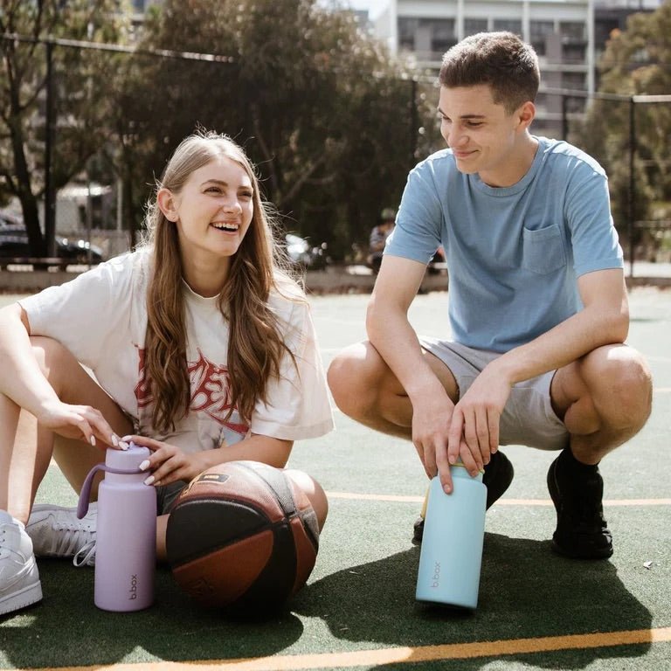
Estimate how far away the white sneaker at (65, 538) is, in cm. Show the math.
Opposite edges: (26, 531), (96, 531)
Real size across the view ≈ 20.6 cm
Size in the image = 96 − 26 = 70 px
Focal length ≈ 1000 px
Distance = focal length × real size ÷ size in the image = 1000 × 20.6 ÷ 70 = 294.3 cm
